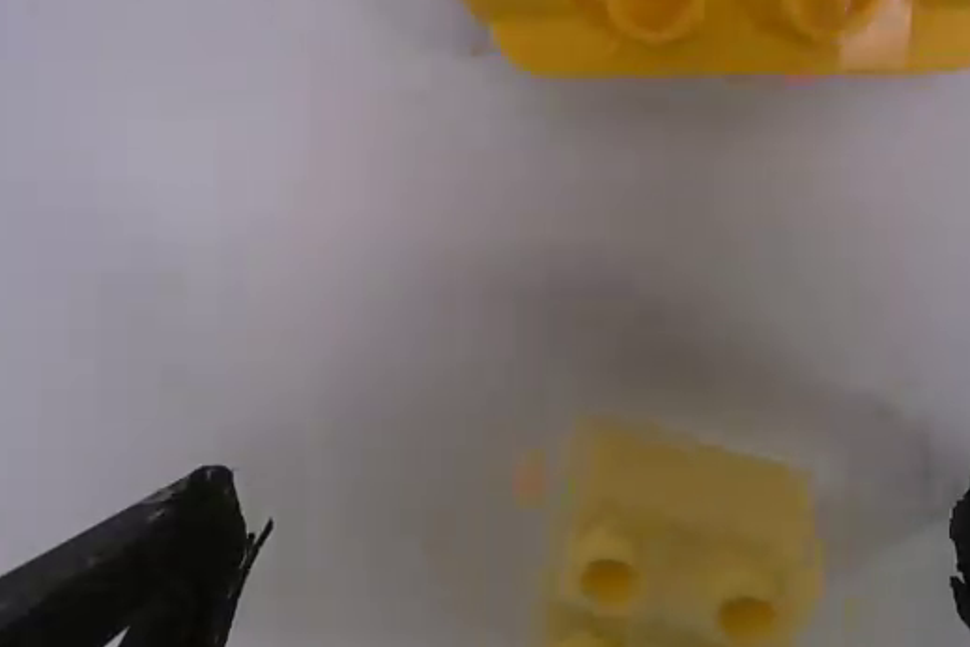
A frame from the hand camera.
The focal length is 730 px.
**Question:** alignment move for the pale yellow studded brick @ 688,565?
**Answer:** Move the gripper 1.1 cm right and 0.1 cm down.

